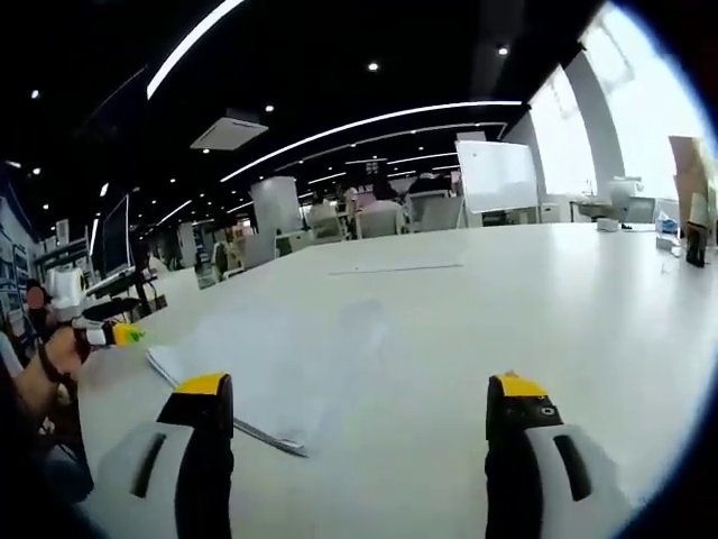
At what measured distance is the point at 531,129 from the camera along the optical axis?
9.751ft

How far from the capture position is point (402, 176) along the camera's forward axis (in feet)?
17.39

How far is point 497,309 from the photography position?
24.4cm

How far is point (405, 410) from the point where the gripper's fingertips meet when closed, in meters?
0.04

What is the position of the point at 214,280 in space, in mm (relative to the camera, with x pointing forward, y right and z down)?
(2215, -1564, 77)

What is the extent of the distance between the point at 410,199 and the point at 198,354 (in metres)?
2.40

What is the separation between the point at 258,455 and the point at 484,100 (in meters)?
4.65

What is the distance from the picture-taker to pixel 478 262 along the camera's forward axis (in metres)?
0.44

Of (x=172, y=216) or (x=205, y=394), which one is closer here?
(x=205, y=394)

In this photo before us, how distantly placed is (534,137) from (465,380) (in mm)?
4995

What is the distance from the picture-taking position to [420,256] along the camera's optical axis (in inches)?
22.57

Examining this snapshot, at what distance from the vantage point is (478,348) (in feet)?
0.61

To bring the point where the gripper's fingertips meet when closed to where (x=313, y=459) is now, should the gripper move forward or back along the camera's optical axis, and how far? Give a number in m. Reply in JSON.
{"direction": "back", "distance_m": 0.020}

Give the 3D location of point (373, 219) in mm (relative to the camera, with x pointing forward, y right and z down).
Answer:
(2363, 137, -544)

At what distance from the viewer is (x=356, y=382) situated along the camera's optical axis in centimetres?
17.8

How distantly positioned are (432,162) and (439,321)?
19.137ft

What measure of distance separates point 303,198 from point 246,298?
17.878 ft

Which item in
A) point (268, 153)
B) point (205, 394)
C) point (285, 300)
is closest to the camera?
point (205, 394)

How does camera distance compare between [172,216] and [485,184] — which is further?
[172,216]

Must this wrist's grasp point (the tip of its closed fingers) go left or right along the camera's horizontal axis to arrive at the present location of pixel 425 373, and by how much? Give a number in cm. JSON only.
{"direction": "right", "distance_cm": 4.2}

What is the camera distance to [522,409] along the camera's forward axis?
64mm

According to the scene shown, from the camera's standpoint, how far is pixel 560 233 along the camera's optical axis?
1.872 ft

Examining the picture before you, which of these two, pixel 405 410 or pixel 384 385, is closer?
pixel 405 410

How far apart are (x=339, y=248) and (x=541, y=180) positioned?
442.8 cm

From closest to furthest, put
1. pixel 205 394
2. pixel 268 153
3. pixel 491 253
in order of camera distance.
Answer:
pixel 205 394
pixel 491 253
pixel 268 153

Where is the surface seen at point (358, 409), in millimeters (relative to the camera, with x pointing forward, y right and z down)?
(148, -1, 97)

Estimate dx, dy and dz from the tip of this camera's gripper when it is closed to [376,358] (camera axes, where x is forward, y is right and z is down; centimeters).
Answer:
(7.9, 0.4, 2.3)
